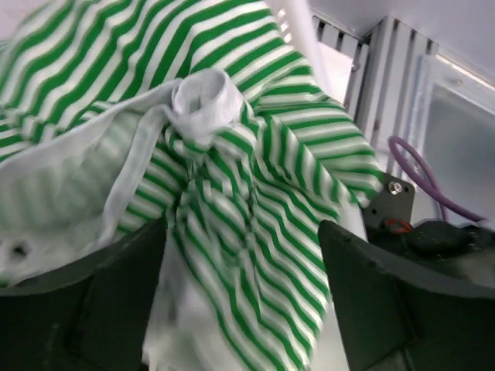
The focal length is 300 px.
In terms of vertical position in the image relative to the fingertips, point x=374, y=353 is further down.
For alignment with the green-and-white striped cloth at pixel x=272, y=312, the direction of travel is right.
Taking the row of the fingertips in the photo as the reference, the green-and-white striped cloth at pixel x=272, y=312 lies below it.
